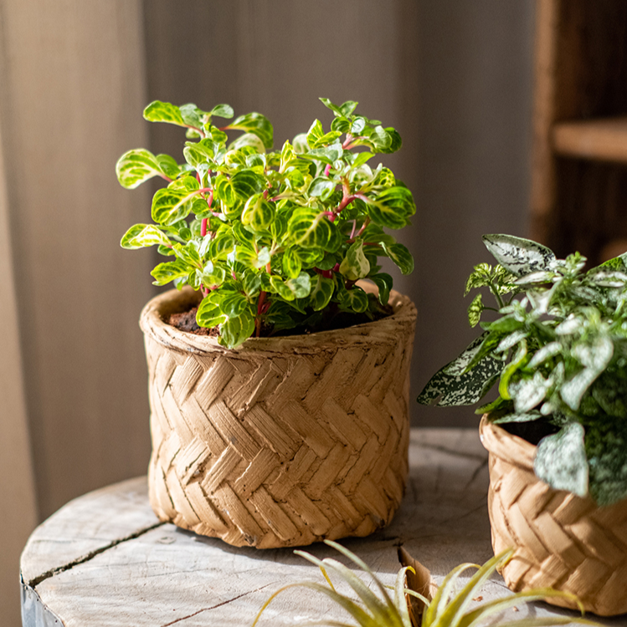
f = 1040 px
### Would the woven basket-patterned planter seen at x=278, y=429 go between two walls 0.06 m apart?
No.

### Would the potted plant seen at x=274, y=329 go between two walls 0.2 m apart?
Yes.

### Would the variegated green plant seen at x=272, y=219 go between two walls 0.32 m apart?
Yes.

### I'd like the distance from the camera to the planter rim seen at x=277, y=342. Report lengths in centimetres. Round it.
48 cm.

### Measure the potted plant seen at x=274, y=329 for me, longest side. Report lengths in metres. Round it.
0.21 m.

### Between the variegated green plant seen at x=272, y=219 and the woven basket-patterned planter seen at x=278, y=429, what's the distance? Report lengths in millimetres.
101 mm.

